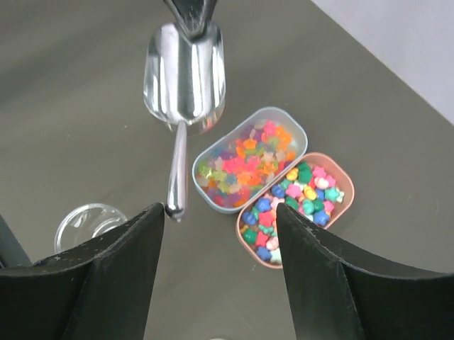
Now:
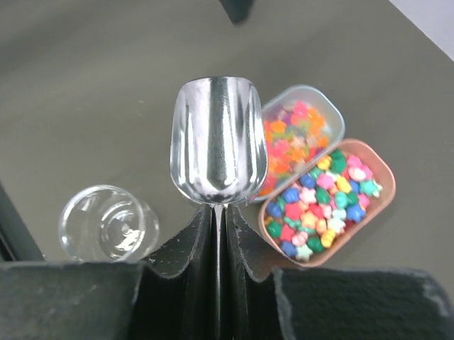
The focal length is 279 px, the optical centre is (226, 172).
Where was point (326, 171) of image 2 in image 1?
[294, 181]
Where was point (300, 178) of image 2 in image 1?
[271, 188]
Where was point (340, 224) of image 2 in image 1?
hidden
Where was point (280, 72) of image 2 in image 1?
[251, 95]
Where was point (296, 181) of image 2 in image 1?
[267, 192]
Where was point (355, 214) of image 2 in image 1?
[321, 218]
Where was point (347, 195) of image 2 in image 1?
[313, 202]
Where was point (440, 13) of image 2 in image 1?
[386, 41]
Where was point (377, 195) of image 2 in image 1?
[340, 200]
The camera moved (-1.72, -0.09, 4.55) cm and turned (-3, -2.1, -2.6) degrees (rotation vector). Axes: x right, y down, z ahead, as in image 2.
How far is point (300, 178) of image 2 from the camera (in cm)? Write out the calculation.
Match in image 1: (271, 188)
Lens distortion: small
Without the rotation = (271, 188) rotated by (3, 2.1, 2.6) degrees = (281, 176)
Parallax in x = 281 - 300 = -19 px
Pixels from centre = 281 - 226 = 55 px
Depth = (focal length · move right - pixels from centre · move ahead) / parallax = (279 · (-1.72) - 55 · 4.55) / (-19) = (-479.88 - 250.25) / (-19) = -730.13 / (-19) = 38.4 cm
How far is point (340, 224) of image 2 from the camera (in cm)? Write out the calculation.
Match in image 1: hidden, so can't triangulate
Estimated depth ≈ 35.8 cm
